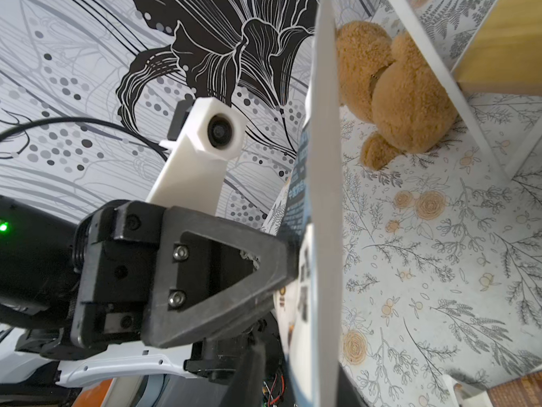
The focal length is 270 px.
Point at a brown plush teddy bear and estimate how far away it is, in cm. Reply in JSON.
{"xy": [393, 92], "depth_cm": 34.7}
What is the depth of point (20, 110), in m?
0.46
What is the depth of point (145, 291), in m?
0.14
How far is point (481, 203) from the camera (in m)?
0.31
